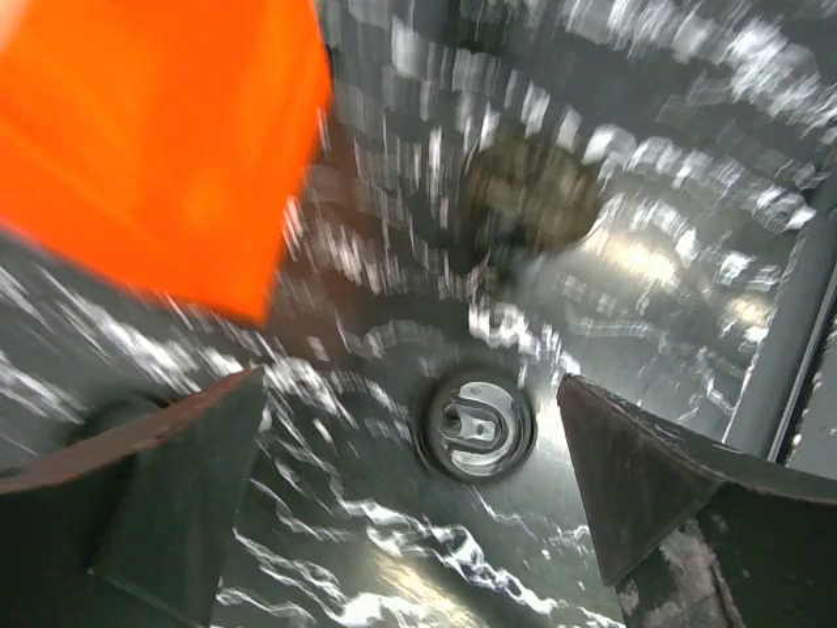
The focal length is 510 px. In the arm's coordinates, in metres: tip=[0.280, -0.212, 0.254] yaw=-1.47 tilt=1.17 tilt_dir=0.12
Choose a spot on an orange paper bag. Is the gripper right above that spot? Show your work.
Orange paper bag: at (161, 118)
Going straight down, the gripper lands at: (434, 440)
Error right in the image ≈ -0.110 m
Error up in the image ≈ 0.117 m
Image right, in the arm's axes = (cos(yaw), sin(yaw)) = (cos(-1.47), sin(-1.47)) = (0.101, -0.995)
Image up, in the arm's axes = (-sin(yaw), cos(yaw)) = (0.995, 0.101)
Move = error right × image right + error up × image up = -0.110 × (0.101, -0.995) + 0.117 × (0.995, 0.101) = (0.105, 0.121) m
Target = tip + move = (0.280, -0.212) + (0.105, 0.121) = (0.385, -0.091) m
Length of the move = √(0.105² + 0.121²) = 0.160 m
Lined up (within 0.02 m)? 0.160 ≥ 0.02, so no
